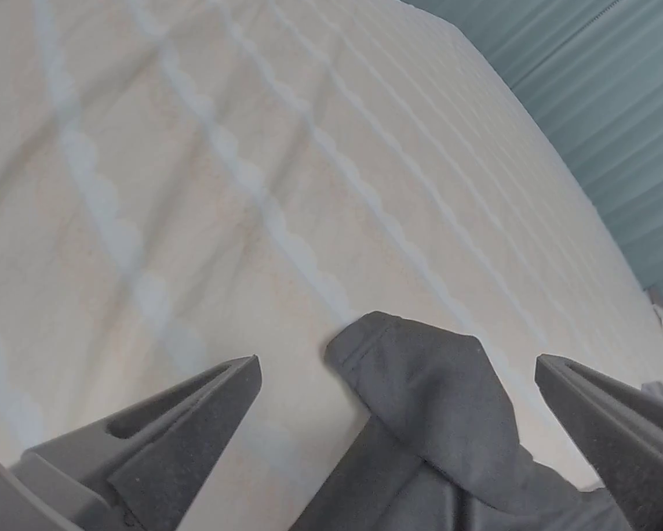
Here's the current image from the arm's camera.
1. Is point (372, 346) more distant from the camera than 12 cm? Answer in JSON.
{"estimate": true}
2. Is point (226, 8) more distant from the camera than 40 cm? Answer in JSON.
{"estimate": false}
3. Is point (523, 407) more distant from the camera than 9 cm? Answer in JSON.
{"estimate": true}
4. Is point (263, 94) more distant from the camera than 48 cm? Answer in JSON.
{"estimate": false}
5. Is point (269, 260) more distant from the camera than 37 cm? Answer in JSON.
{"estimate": false}
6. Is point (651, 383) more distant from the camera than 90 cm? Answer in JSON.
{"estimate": false}
